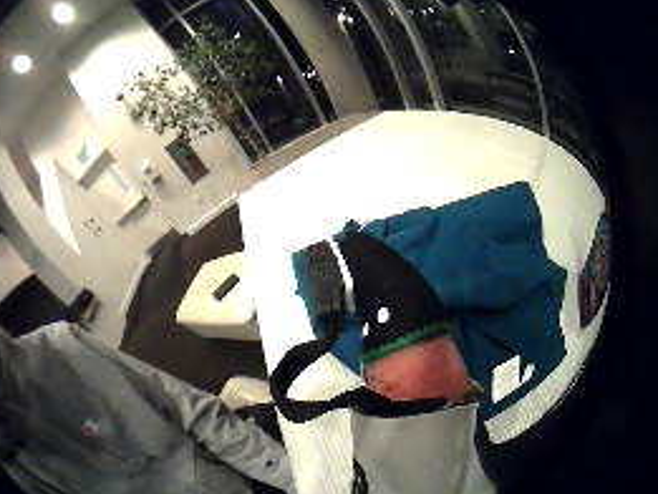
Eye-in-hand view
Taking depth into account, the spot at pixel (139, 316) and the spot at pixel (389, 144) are 258 cm apart.
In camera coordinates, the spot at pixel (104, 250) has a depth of 172 cm.
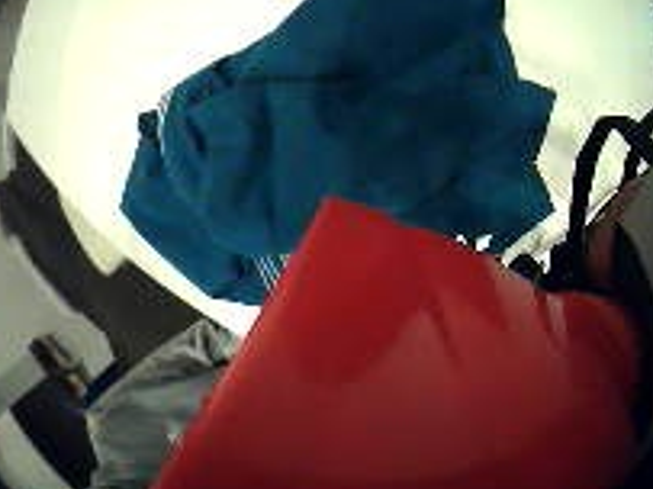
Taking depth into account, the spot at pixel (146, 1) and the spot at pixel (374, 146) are 27 cm apart.
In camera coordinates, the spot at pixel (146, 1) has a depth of 12 cm.
